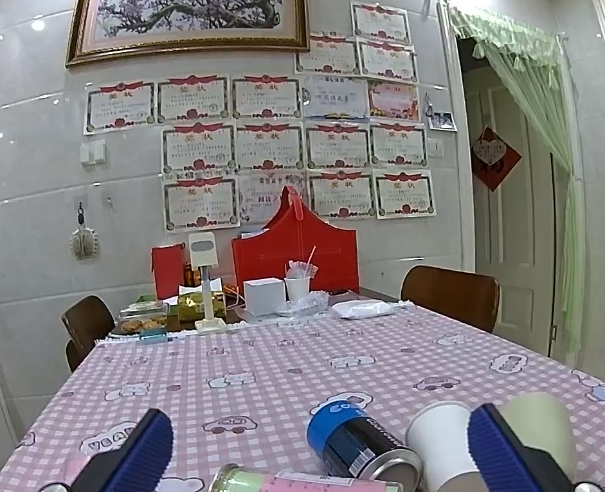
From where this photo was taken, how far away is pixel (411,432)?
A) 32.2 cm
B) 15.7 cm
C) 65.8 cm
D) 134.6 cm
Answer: A)
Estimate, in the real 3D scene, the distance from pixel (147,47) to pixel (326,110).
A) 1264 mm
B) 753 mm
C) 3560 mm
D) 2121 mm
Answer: B)
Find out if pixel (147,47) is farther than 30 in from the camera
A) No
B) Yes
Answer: B)
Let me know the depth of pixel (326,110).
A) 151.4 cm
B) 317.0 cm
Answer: A)
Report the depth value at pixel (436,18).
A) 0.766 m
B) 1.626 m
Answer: B)
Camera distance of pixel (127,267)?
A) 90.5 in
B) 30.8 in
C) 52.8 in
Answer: C)
